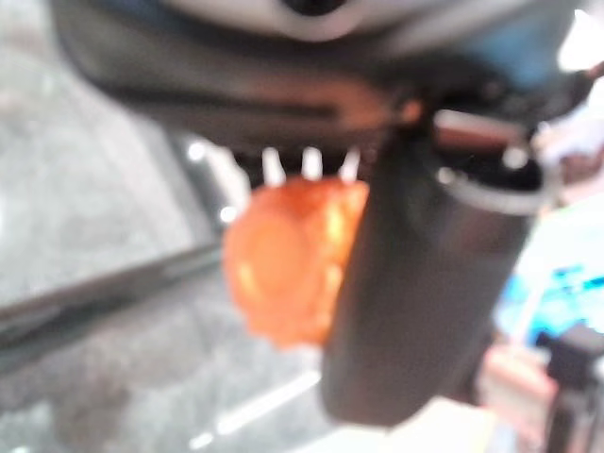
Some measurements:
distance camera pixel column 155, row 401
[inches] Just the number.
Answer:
19.7
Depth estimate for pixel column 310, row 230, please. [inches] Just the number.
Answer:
4.3
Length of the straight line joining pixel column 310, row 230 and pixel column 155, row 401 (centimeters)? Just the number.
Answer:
56.2
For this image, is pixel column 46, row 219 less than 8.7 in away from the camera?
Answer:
No.
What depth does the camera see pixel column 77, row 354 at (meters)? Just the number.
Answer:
0.450
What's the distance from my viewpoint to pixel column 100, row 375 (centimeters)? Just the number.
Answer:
46.2
